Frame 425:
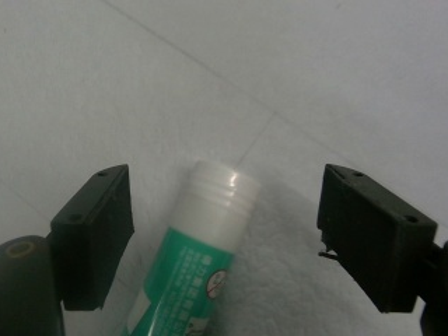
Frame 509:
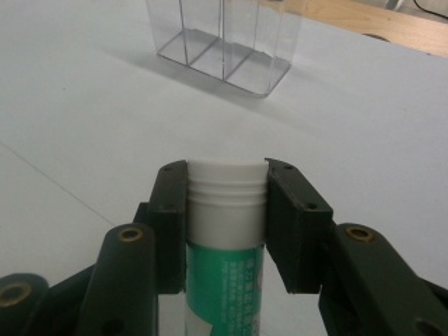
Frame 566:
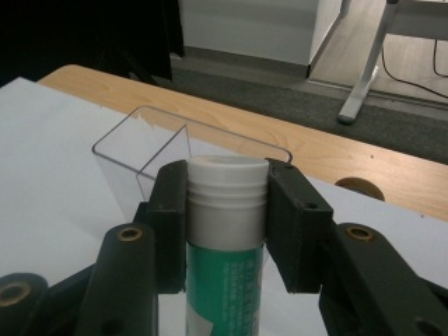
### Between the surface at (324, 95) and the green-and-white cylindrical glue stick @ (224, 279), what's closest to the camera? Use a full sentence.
From the camera's viewpoint, the closer of the surface at (324, 95) and the green-and-white cylindrical glue stick @ (224, 279) is the green-and-white cylindrical glue stick @ (224, 279).

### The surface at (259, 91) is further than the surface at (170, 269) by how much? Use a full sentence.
With the surface at (170, 269) set to zero depth, the surface at (259, 91) sits at 1497 mm.

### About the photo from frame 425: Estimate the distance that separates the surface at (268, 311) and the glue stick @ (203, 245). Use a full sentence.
The distance separating the surface at (268, 311) and the glue stick @ (203, 245) is roughly 46 mm.

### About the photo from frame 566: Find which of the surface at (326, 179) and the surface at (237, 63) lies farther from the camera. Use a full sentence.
Comparing the surface at (326, 179) with the surface at (237, 63), the object at greater depth is the surface at (237, 63).

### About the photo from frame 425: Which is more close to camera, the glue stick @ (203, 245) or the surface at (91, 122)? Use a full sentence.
Checking the glue stick @ (203, 245) against the surface at (91, 122), the one with less depth is the glue stick @ (203, 245).

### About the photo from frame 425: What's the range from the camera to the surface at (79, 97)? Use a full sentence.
The depth at the surface at (79, 97) is 129 mm.

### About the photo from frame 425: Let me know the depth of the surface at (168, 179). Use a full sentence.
The surface at (168, 179) is at a depth of 125 mm.

